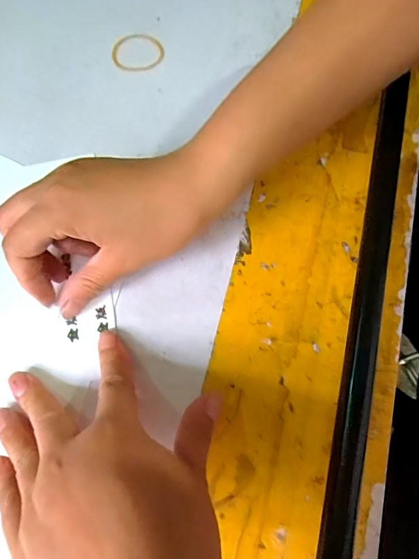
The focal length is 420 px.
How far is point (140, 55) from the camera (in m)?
0.33
